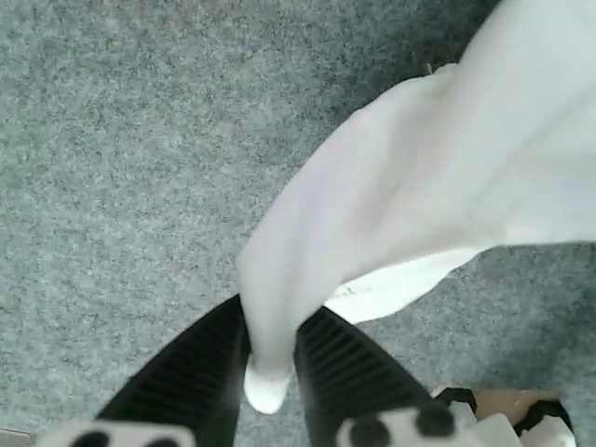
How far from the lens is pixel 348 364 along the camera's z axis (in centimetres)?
9.7

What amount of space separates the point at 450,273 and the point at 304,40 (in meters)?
0.14

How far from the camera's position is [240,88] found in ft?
0.64

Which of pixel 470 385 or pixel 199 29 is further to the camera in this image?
pixel 470 385

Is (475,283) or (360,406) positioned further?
(475,283)

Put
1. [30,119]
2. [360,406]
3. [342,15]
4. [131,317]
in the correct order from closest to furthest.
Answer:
[360,406] < [342,15] < [30,119] < [131,317]

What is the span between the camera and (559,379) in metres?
0.24

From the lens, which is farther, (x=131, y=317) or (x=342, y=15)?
(x=131, y=317)

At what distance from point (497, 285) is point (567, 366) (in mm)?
69

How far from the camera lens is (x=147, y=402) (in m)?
0.08

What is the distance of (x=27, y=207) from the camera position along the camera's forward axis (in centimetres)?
21.9

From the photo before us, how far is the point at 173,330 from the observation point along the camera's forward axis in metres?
0.24

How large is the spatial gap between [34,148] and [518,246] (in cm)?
24.8

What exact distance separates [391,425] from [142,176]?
17.7 centimetres

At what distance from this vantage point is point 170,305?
0.23 meters

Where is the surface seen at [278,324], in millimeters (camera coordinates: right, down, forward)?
(-5, 29, 120)

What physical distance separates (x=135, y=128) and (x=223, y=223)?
63mm

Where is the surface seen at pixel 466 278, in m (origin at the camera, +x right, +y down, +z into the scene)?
(0.089, 0.029, 0.222)

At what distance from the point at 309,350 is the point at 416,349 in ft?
0.49

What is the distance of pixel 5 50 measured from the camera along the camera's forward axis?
195mm

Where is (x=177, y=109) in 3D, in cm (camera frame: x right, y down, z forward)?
(-5.7, -5.5, 20.0)

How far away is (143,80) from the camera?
0.20m

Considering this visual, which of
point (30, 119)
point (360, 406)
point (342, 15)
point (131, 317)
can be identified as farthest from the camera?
point (131, 317)
